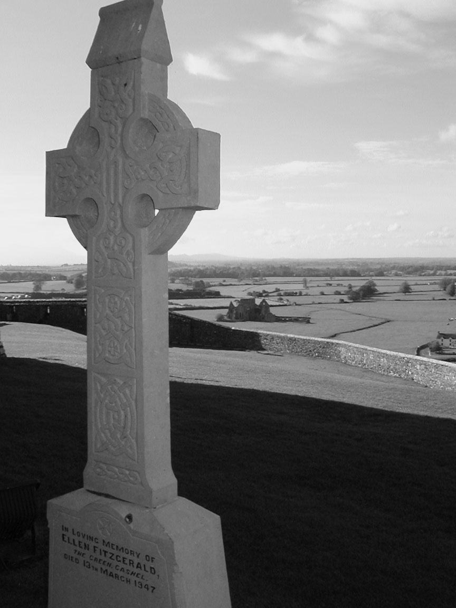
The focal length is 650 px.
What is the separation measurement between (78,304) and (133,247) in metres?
26.1

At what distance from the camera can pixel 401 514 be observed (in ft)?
20.9

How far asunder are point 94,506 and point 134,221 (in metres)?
1.59

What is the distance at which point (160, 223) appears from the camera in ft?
11.2

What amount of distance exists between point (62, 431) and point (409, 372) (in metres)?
14.6

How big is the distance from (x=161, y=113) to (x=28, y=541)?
3.38 m

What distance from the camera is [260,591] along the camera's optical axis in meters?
4.48

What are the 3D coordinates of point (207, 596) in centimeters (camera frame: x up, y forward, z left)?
(-153, 341, 11)

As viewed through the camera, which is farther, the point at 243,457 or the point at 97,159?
the point at 243,457

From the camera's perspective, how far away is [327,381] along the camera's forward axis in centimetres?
1683

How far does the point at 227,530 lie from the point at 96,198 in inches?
126

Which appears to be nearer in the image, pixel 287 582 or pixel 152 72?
pixel 152 72

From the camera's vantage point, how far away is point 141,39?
3.37 meters

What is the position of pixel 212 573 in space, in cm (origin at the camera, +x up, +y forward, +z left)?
(-144, 347, 8)

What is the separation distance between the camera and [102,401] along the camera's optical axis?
3.66m

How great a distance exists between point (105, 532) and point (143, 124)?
2227mm

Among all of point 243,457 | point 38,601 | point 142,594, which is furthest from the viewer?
point 243,457

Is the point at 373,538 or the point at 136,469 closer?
the point at 136,469

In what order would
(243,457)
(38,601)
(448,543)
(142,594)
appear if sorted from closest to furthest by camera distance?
(142,594) < (38,601) < (448,543) < (243,457)

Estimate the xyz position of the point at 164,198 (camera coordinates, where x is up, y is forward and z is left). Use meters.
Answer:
(0.54, 3.36, 0.33)

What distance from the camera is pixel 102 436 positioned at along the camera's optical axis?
144 inches

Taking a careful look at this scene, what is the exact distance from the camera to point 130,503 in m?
3.55

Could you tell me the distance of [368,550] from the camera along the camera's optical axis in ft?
17.5
